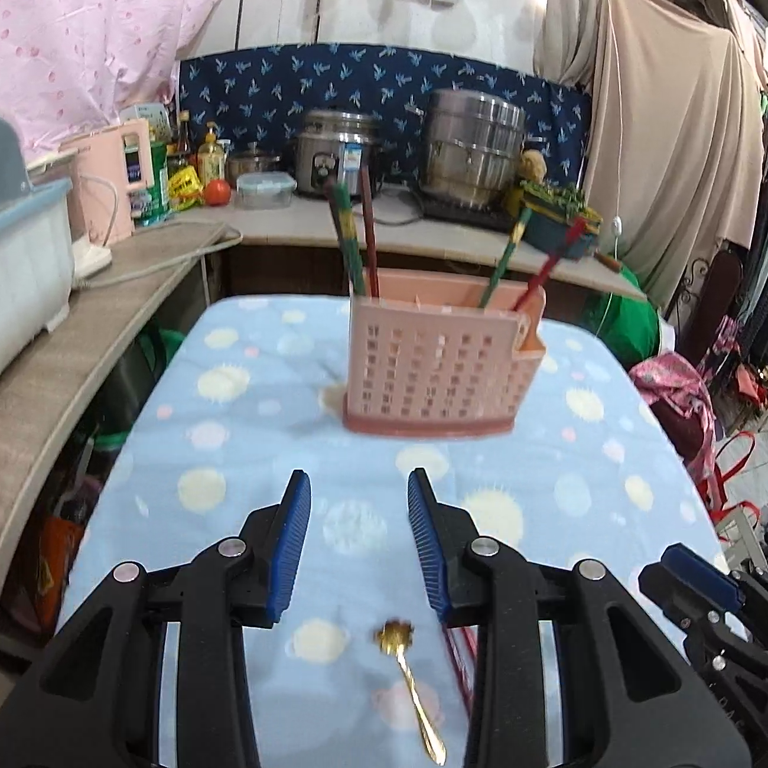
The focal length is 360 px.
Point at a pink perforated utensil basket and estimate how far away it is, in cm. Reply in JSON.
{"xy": [437, 366], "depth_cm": 30.8}
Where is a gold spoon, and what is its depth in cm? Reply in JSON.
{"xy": [394, 638], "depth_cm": 20.7}
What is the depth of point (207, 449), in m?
0.33
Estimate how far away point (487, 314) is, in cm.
26.8
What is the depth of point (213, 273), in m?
0.81
